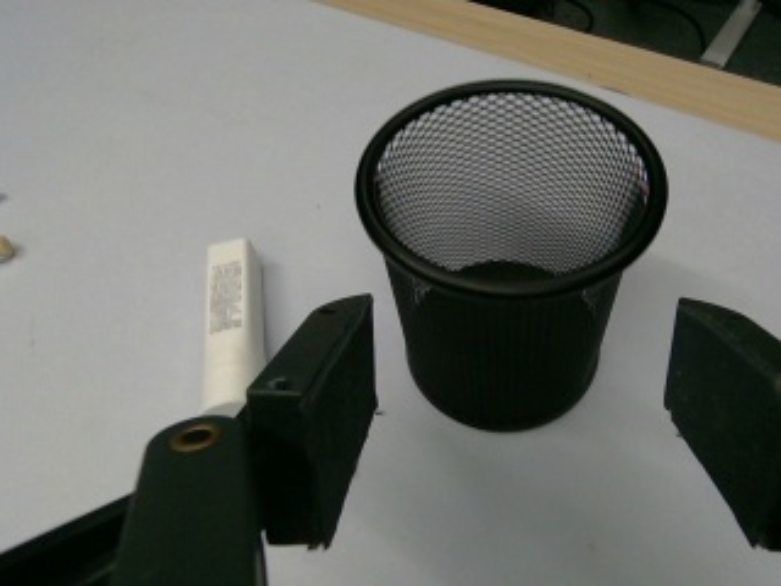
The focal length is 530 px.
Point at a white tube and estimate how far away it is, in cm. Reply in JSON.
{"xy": [235, 347], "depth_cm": 21.0}
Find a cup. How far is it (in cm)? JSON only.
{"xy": [511, 189], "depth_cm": 21.4}
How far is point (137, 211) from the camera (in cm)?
28.9
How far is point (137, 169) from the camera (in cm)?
30.8
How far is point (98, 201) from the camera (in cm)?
29.4
